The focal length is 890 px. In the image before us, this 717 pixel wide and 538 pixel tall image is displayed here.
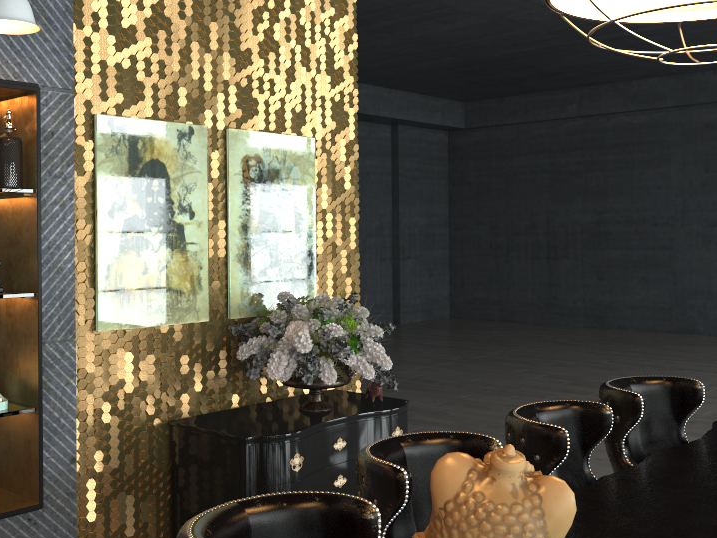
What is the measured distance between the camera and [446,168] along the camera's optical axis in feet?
59.5

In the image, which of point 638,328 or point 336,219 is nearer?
point 336,219

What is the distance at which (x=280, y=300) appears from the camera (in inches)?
197

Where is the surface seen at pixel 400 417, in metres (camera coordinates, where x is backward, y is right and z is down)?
(-5.04, 0.23, 0.83)

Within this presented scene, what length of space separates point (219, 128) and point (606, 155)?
1229 cm

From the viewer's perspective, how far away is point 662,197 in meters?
15.4

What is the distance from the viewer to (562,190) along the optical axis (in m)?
16.6

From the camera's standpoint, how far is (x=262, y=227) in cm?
514

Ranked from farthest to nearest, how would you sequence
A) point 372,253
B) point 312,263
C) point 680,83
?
point 372,253
point 680,83
point 312,263

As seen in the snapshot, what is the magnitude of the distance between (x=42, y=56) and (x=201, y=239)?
137 cm

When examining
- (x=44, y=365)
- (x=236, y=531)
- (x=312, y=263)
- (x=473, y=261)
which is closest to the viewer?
(x=236, y=531)

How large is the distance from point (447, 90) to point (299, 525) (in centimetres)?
1474

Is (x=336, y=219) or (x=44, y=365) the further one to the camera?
(x=336, y=219)

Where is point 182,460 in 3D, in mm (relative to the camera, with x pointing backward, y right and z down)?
(-4588, -911, 989)

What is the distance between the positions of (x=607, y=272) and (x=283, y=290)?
11.8m

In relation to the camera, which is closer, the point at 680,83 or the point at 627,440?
the point at 627,440

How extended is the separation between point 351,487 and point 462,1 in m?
6.77

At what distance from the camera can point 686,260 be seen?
1517cm

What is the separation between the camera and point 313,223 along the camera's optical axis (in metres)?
5.47

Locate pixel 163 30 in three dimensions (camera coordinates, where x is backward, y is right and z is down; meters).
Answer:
(-4.59, -1.03, -1.26)

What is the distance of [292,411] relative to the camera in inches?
193

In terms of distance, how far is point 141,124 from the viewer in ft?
14.7

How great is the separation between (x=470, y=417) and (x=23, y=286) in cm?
535
